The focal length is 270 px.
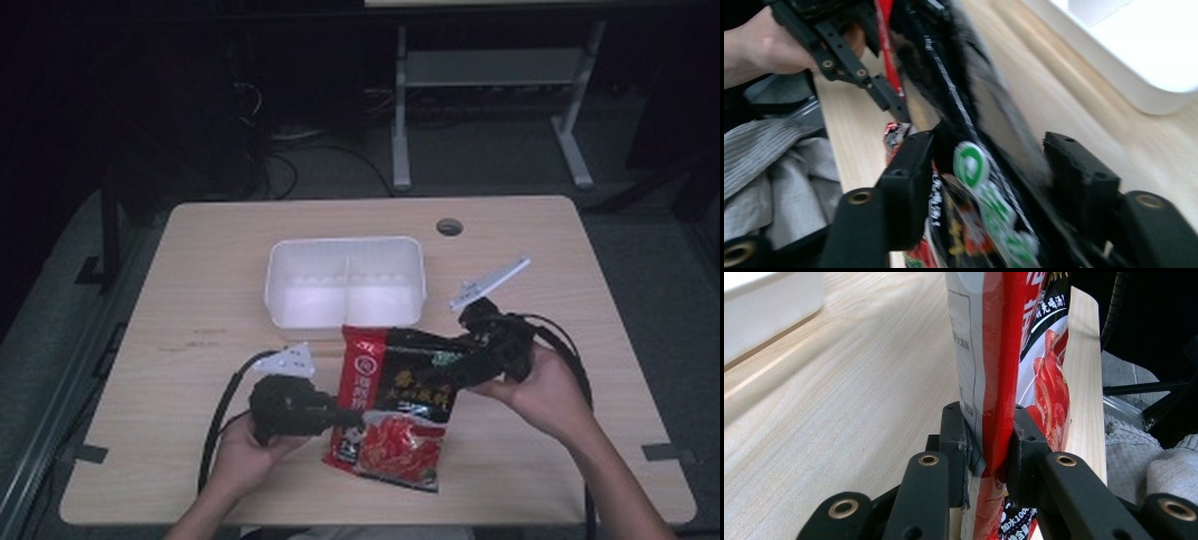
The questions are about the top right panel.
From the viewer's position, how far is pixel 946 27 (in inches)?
4.60

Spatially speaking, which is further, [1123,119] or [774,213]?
[774,213]

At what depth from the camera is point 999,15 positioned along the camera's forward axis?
296mm

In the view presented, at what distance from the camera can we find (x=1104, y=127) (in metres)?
0.217

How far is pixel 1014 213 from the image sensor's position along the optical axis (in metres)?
0.081

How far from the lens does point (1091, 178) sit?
0.073 metres

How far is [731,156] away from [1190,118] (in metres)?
0.435

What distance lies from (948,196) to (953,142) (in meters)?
0.023

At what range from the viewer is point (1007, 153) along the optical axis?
85 millimetres

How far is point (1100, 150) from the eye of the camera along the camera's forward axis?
21.2 cm

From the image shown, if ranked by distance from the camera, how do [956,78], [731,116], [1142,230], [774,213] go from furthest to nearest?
[731,116] → [774,213] → [956,78] → [1142,230]

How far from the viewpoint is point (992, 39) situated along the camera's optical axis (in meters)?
0.287

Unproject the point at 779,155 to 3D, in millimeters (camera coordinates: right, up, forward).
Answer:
(-208, -24, 301)

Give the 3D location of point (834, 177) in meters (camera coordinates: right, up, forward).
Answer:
(-0.157, -0.054, 0.327)

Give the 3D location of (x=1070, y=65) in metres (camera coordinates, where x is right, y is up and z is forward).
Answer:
(0.103, 0.065, 0.247)

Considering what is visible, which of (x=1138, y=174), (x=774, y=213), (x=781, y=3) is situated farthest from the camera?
(x=774, y=213)

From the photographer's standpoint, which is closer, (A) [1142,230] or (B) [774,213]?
(A) [1142,230]

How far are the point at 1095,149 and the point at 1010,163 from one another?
0.521ft

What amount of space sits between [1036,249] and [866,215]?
50mm

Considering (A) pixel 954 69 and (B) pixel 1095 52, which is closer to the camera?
(A) pixel 954 69

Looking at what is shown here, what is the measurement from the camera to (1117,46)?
0.239m

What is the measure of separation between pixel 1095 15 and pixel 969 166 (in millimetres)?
226

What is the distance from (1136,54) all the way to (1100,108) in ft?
0.199
